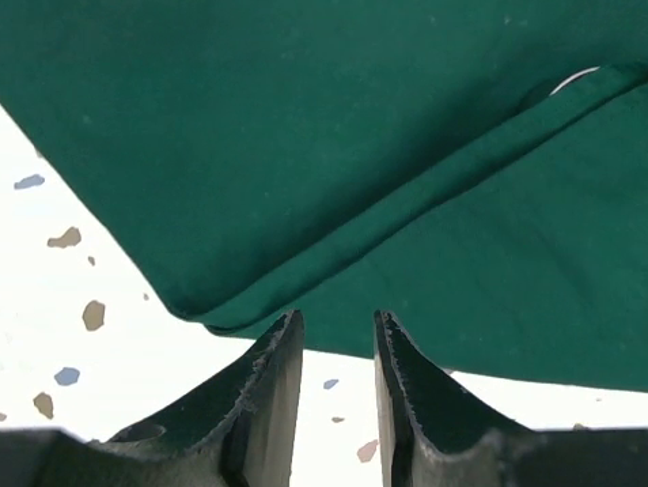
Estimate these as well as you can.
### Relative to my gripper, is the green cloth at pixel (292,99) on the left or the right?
left

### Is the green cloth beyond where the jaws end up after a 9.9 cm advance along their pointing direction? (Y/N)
Y

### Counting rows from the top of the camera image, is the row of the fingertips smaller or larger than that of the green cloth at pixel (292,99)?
larger

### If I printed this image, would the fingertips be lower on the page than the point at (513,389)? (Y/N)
N

